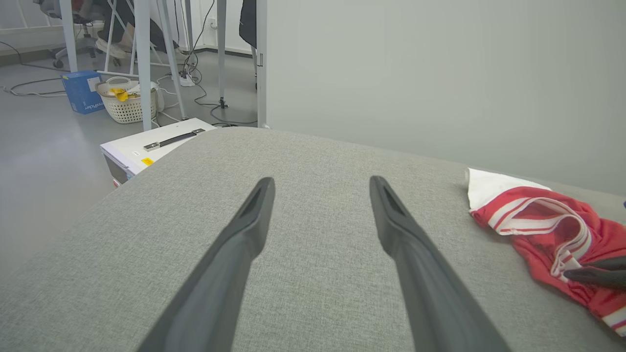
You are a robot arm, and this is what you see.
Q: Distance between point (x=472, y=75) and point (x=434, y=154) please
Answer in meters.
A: 0.205 m.
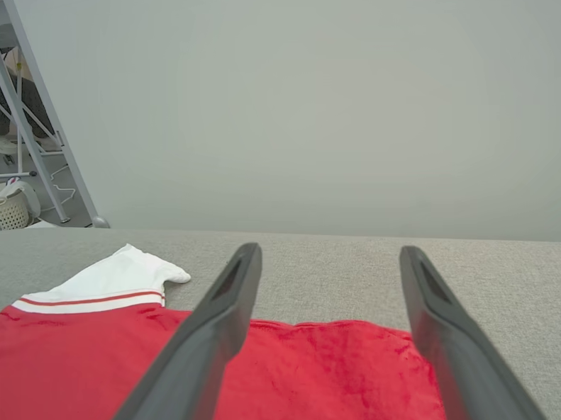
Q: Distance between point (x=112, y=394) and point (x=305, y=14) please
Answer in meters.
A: 0.491 m.
